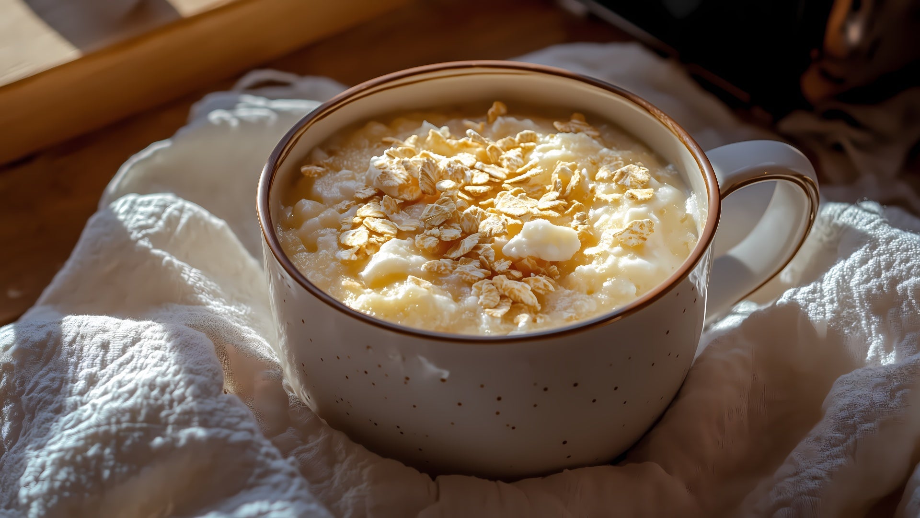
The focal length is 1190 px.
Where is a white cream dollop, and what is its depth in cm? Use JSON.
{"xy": [543, 241], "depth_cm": 27.1}
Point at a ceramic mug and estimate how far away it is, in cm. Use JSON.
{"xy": [547, 365], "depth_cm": 24.8}
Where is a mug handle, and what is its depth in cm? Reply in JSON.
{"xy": [757, 225], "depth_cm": 31.9}
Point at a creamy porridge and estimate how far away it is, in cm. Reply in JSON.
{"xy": [486, 220], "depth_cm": 28.4}
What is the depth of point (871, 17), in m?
0.369
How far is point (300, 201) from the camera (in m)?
0.292
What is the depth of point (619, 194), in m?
0.290
